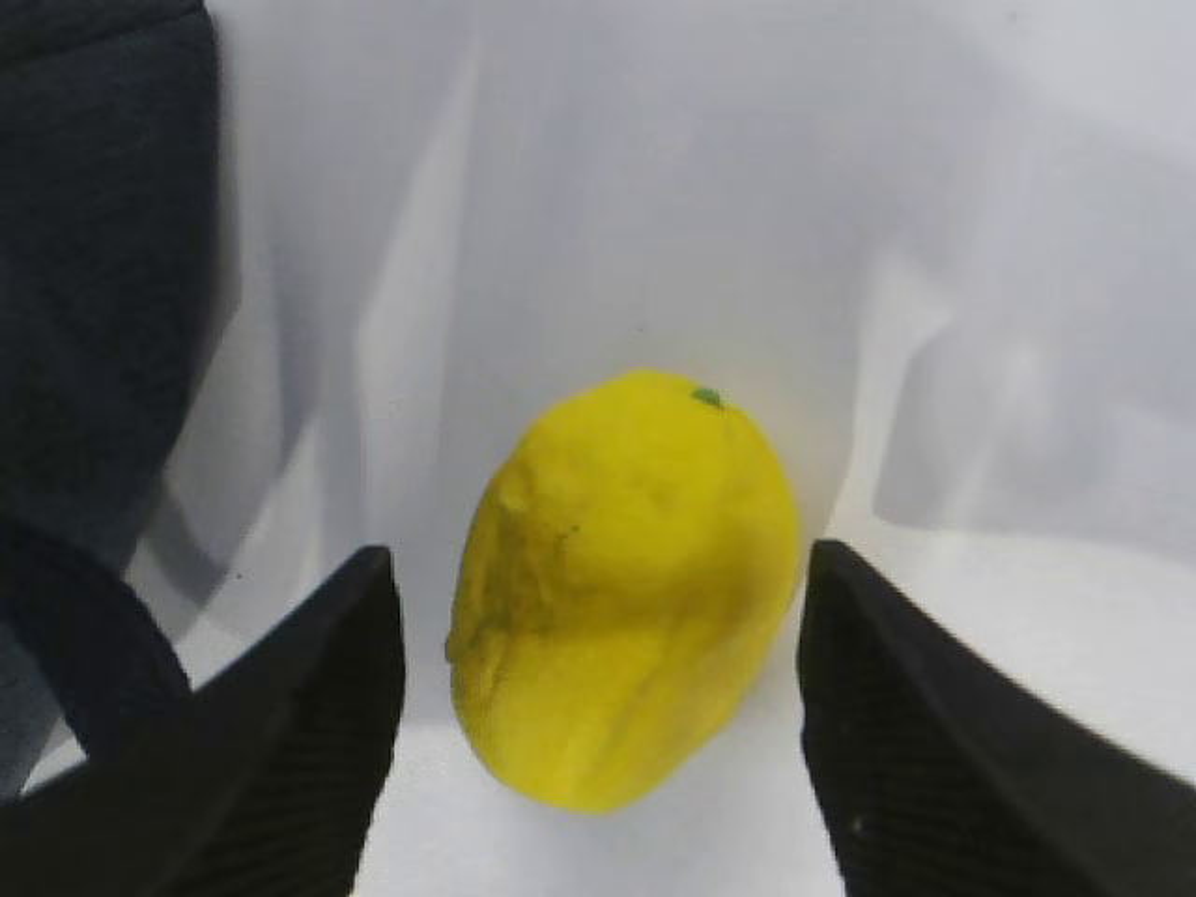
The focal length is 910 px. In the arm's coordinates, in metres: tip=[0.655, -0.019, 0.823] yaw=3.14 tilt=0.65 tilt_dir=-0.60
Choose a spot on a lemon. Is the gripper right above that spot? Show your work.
Lemon: at (626, 580)
Going straight down, the gripper lands at: (606, 601)
Error right in the image ≈ 0.002 m
Error up in the image ≈ 0.002 m
Image right, in the arm's axes = (cos(yaw), sin(yaw)) = (cos(3.14), sin(3.14)) = (-1.000, 0.002)
Image up, in the arm's axes = (-sin(yaw), cos(yaw)) = (-0.002, -1.000)
Move = error right × image right + error up × image up = 0.002 × (-1.000, 0.002) + 0.002 × (-0.002, -1.000) = (-0.002, -0.002) m
Target = tip + move = (0.655, -0.019) + (-0.002, -0.002) = (0.653, -0.021) m
Distance to move = √((-0.002)² + (-0.002)²) = 0.003 m
Lined up (within 0.02 m)? 0.003 < 0.02, so yes
